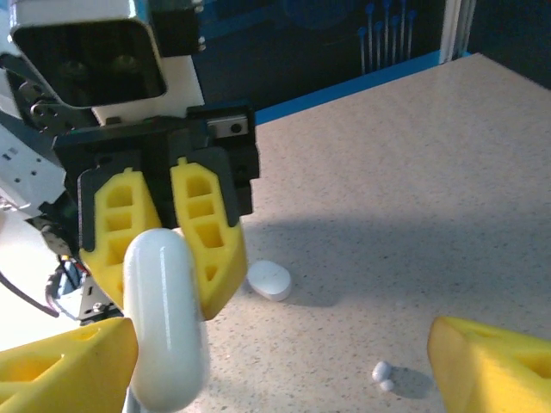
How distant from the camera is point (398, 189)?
503mm

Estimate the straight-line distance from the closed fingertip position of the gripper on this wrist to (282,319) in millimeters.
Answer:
325

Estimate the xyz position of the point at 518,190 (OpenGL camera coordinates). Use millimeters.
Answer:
(329, 26, -454)

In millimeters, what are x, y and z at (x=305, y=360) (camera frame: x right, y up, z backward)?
(31, -165, -366)

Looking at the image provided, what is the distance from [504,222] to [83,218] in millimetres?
471

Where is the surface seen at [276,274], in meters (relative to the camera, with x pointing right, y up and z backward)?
(0.000, -0.081, -0.419)

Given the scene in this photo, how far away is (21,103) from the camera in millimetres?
246

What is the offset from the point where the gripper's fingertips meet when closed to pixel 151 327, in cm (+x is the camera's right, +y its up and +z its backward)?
(-3.9, -0.1, -0.8)

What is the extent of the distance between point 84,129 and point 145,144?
0.098ft

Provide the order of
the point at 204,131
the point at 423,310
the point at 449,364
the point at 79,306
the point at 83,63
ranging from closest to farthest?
the point at 449,364 < the point at 83,63 < the point at 204,131 < the point at 423,310 < the point at 79,306

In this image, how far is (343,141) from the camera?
60.7cm

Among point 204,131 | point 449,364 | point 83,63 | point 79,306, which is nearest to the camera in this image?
point 449,364

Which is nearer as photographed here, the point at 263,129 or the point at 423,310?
the point at 423,310

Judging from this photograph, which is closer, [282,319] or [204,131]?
[204,131]

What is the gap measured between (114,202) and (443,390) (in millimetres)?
134

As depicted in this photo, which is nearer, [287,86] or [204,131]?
[204,131]

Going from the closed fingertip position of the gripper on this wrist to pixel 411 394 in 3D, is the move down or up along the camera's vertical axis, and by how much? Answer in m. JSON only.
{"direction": "down", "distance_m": 0.144}

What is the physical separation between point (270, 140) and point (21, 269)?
0.494 m

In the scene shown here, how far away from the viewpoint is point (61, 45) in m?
0.107

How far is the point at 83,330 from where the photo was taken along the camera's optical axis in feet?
0.269

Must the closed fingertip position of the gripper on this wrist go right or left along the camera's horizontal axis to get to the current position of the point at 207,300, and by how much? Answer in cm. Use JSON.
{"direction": "left", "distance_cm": 2.7}

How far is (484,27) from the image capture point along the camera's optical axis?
0.677 metres

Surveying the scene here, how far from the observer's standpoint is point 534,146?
0.501m

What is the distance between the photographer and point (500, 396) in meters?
0.065

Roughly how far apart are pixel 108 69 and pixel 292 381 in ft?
1.111

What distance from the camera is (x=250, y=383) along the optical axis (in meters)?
0.363

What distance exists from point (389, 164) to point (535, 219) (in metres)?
0.208
